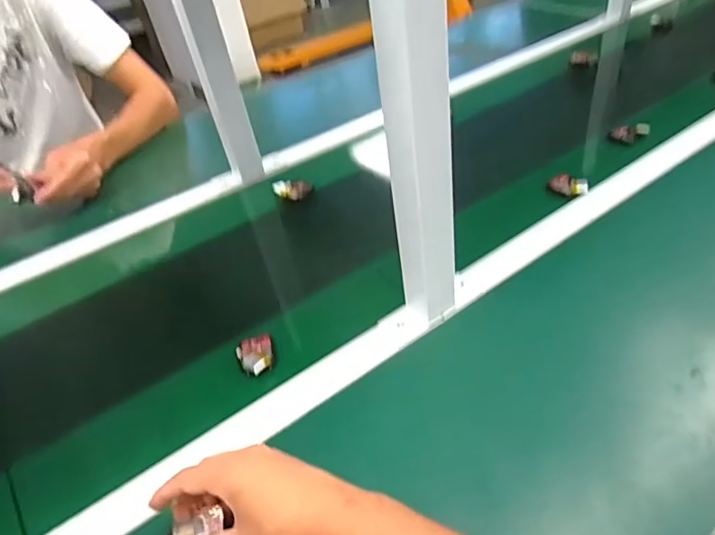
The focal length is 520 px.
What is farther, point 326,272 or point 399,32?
point 326,272

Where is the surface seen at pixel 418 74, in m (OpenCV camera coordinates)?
(0.045, -0.138, 0.380)

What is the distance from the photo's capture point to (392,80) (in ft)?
1.314

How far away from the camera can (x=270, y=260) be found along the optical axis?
0.934 meters

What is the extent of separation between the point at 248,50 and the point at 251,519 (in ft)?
8.465

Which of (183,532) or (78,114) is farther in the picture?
(78,114)

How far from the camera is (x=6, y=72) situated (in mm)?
925

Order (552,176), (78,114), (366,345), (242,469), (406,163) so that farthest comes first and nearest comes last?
(78,114)
(552,176)
(366,345)
(406,163)
(242,469)

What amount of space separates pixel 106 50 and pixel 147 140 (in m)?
0.157

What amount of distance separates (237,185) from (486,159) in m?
0.505

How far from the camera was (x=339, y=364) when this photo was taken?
518mm

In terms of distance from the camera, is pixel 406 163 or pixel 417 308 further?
pixel 417 308

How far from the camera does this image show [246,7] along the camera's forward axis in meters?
2.664

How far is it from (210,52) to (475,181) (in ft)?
1.836

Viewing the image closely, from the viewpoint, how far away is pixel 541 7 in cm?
149.8

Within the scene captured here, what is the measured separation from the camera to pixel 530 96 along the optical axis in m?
1.024

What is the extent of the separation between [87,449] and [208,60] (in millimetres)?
502

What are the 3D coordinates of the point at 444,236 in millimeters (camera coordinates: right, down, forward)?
(84, -28, 488)

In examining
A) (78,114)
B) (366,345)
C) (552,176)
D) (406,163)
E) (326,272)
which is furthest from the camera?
(78,114)

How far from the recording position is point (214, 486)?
13.83 inches

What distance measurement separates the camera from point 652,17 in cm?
107.9

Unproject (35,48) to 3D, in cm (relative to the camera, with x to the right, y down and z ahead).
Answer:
(-52.6, -35.8, 93.6)

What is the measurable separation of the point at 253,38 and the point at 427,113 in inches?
100.32
